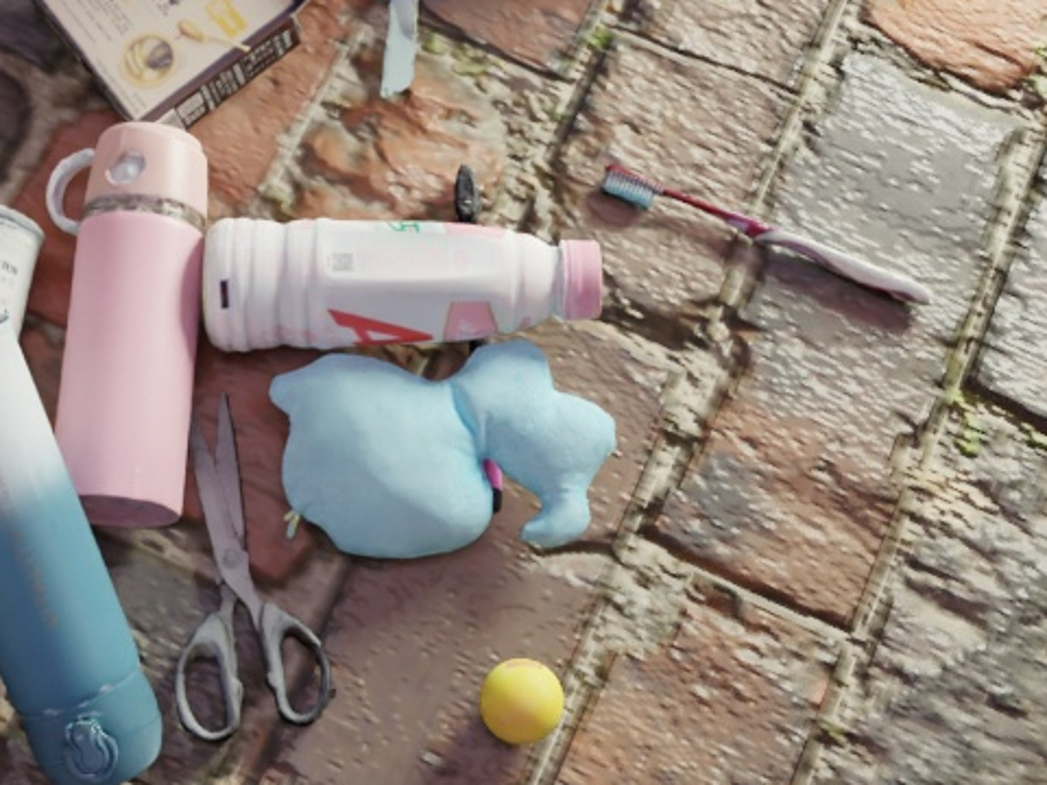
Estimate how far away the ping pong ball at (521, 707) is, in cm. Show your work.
Edge pixels: (520, 657), (520, 747)
Real size across the line of sight ≈ 4.3 cm
Apparent size = 747 - 657 = 90 px
Focal length ≈ 2000 px
Depth = focal length * real size / apparent size = 2000 * 4.3 / 90 = 95.6 cm
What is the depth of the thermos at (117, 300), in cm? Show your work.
Edge pixels: (125, 121), (125, 527)
Real size across the line of sight ≈ 20.3 cm
Apparent size = 527 - 121 = 406 px
Depth = focal length * real size / apparent size = 2000 * 20.3 / 406 = 100.0 cm
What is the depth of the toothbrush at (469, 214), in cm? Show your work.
Edge pixels: (467, 165), (495, 511)
Real size across the line of sight ≈ 18.0 cm
Apparent size = sqrt((495 - 467)^2 + (511 - 165)^2) = 347 px
Depth = focal length * real size / apparent size = 2000 * 18.0 / 347 = 103.7 cm
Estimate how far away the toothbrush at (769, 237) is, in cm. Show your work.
Edge pixels: (603, 178), (928, 302)
Real size across the line of sight ≈ 18.5 cm
Apparent size = sqrt((928 - 603)^2 + (302 - 178)^2) = 348 px
Depth = focal length * real size / apparent size = 2000 * 18.5 / 348 = 106.3 cm
